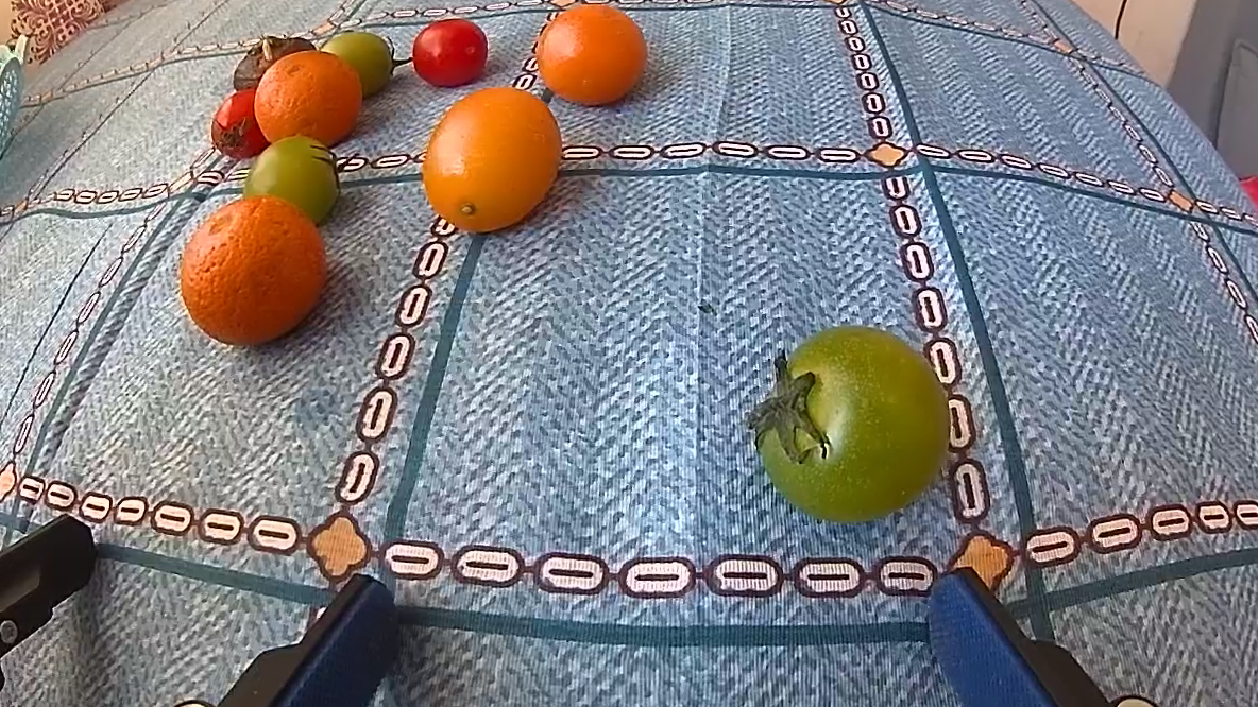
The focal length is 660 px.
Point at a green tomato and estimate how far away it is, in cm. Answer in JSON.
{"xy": [854, 428], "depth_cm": 10.0}
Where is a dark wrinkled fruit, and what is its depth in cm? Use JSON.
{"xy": [270, 50], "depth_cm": 21.0}
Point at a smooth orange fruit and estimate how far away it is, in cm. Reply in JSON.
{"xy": [494, 151], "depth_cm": 15.0}
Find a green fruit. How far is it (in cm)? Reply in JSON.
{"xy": [299, 170], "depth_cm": 15.8}
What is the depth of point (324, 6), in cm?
28.6
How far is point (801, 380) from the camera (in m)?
0.105
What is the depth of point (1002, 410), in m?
0.132
